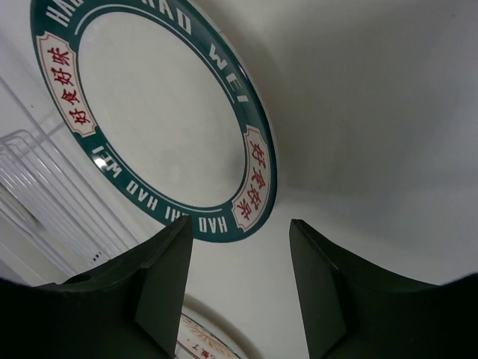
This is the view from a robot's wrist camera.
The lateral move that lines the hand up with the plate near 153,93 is 5.3 cm to the left.
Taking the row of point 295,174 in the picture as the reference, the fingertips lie below it.
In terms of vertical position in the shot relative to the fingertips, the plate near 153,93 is further up.
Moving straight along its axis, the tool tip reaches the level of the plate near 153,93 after 8.0 cm.
